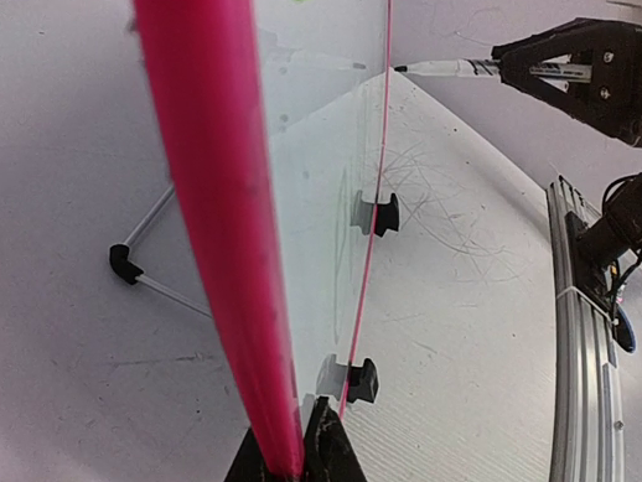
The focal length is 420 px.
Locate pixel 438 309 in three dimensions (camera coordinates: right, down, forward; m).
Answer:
(0.097, 0.057, 0.339)

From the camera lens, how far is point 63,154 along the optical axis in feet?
0.814

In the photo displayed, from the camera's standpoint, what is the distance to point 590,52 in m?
0.189

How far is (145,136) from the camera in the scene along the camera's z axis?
0.977 feet

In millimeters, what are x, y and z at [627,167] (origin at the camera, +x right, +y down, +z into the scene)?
(546, -118, 607)

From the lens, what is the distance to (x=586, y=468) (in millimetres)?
286

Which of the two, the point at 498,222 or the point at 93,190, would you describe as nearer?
the point at 93,190

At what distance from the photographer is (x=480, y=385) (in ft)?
1.009

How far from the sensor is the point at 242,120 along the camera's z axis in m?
0.033

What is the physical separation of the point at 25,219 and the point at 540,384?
16.90 inches

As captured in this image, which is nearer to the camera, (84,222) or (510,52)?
(510,52)

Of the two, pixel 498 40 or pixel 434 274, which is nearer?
pixel 434 274

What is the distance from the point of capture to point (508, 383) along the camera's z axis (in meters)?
0.324

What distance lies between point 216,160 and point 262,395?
0.111 feet

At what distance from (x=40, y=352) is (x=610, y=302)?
61.9cm

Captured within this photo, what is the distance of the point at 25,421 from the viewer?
15.0cm

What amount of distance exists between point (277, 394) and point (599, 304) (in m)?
0.558
